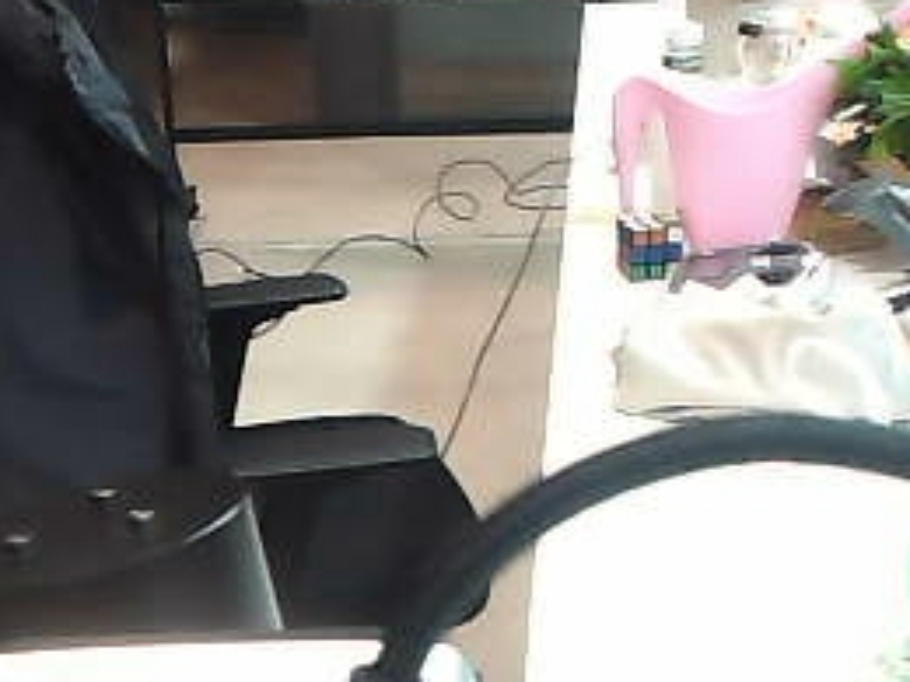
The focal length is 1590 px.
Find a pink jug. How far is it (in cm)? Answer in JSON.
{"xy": [740, 138], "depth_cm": 156.3}
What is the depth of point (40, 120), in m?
1.522
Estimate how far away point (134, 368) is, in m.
1.591
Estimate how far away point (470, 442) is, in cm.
301.2
